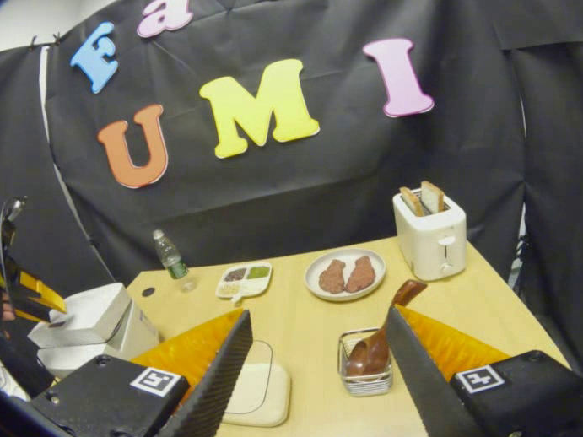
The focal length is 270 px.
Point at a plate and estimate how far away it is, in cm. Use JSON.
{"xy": [348, 254], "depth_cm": 74.0}
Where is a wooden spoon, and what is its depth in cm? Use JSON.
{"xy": [367, 361], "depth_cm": 32.4}
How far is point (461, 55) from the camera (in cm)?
69.7
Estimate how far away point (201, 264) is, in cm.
97.2
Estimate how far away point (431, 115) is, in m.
0.79
